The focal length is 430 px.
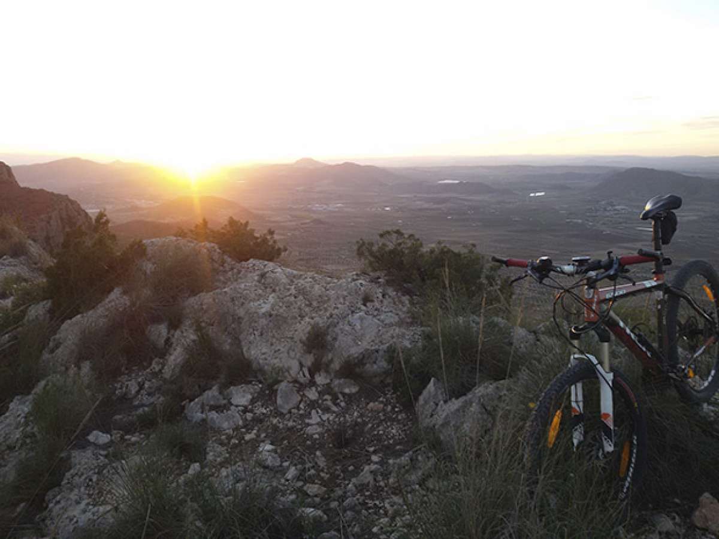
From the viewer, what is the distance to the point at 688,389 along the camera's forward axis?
2.84 m

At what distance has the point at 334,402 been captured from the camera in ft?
14.1

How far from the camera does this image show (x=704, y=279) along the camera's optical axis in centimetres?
344

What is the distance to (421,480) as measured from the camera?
296 centimetres

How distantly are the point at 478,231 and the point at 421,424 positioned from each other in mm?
69549

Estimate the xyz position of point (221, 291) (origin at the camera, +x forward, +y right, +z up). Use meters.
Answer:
(5.76, -1.86, -0.29)

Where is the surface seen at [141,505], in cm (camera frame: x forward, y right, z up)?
(246, -126, -136)

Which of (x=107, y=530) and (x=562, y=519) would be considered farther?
(x=107, y=530)

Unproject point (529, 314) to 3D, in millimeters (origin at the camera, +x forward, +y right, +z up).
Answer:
(5328, 2122, -563)

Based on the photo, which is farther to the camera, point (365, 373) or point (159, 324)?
point (159, 324)

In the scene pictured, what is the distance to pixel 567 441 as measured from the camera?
235 cm

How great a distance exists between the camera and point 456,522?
6.30 feet

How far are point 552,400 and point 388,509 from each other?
1370 mm

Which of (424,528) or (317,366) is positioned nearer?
(424,528)

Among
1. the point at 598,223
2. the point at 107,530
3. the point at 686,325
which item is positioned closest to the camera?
the point at 107,530

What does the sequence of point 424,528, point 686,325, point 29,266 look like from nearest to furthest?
point 424,528 < point 686,325 < point 29,266

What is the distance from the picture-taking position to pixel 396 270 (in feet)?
20.3

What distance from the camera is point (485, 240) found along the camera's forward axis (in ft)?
198

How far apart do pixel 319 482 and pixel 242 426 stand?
115cm

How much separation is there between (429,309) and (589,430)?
2543 millimetres

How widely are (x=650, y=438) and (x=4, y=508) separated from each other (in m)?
4.38

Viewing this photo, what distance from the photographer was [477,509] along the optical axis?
190cm

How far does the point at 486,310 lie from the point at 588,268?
2.83m
